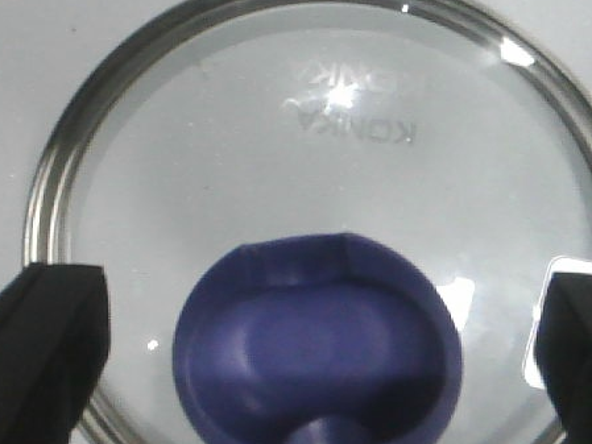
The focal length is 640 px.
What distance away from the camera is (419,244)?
0.630 feet

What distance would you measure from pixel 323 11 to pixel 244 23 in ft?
0.075

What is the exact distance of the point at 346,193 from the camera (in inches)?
7.47

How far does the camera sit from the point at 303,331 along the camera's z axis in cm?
14.7

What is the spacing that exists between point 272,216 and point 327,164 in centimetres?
2.3

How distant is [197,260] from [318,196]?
0.042m

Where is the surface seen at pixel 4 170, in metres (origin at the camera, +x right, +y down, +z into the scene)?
(-0.088, -0.016, 0.200)

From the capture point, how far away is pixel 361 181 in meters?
0.188

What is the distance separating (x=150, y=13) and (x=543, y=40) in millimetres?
110

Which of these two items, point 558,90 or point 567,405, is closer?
point 567,405

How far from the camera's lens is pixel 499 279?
0.192 metres

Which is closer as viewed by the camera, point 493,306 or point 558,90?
point 558,90

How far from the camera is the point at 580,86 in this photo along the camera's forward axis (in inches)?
6.59

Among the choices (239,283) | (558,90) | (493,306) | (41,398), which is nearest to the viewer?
(41,398)

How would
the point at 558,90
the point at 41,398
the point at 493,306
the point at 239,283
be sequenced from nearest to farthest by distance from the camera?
1. the point at 41,398
2. the point at 239,283
3. the point at 558,90
4. the point at 493,306

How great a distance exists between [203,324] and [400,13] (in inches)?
3.88

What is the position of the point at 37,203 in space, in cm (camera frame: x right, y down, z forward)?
(-7.7, -0.6, 19.8)

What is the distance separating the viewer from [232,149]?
0.624 feet

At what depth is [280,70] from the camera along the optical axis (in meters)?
0.183

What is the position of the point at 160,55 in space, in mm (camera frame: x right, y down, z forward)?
(-39, -48, 184)

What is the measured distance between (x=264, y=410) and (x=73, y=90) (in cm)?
10.8

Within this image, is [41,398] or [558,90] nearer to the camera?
[41,398]

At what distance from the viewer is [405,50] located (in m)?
0.177
